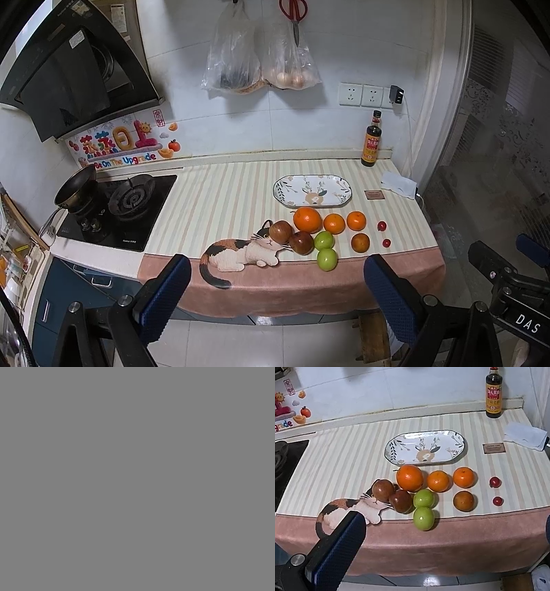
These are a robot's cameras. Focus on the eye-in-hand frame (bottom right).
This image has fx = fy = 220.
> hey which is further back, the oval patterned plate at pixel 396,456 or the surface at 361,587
The surface at 361,587 is further away.
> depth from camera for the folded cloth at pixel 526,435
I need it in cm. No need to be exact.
About 67 cm from the camera.
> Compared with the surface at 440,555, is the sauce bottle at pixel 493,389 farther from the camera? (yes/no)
Yes.
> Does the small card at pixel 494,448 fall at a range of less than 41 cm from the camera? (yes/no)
No.
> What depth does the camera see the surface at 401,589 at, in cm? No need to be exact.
Depth: 120 cm.
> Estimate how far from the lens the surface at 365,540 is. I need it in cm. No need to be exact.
Somewhere near 59 cm.
